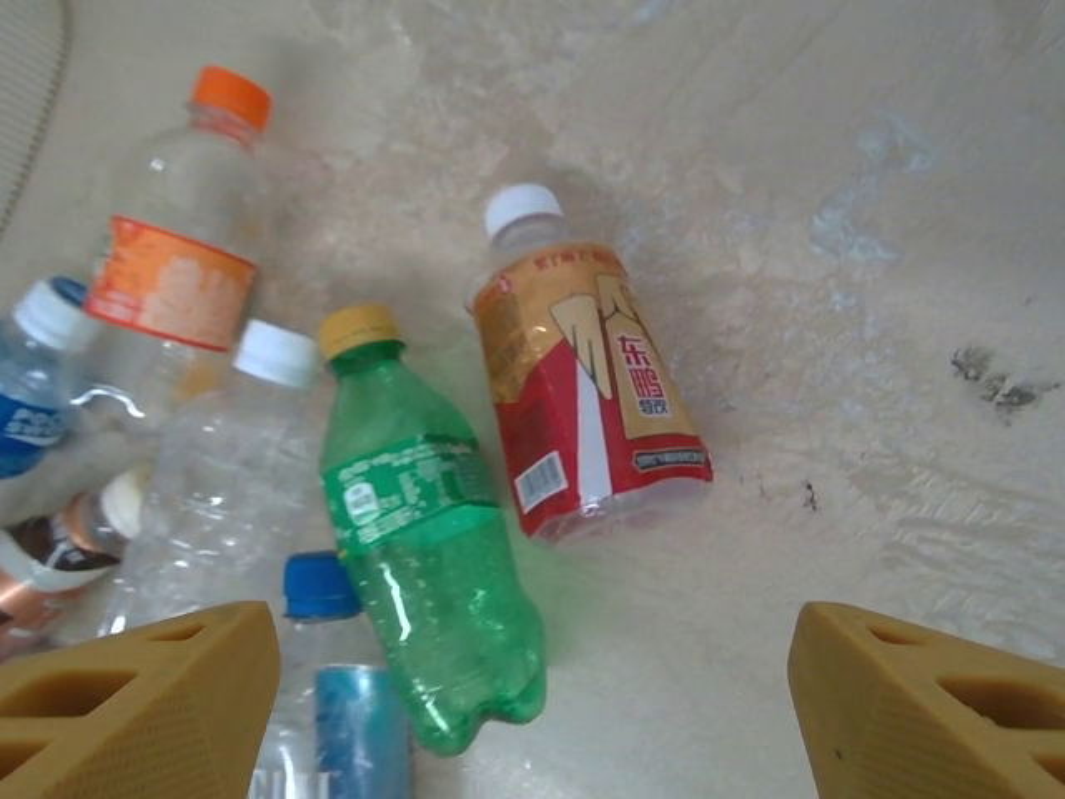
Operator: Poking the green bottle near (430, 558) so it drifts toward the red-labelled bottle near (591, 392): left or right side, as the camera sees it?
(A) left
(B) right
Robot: A
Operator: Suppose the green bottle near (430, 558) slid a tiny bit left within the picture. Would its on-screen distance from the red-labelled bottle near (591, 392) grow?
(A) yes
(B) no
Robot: A
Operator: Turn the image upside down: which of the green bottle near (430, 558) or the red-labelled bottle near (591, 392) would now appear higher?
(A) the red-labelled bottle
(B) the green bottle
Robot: B
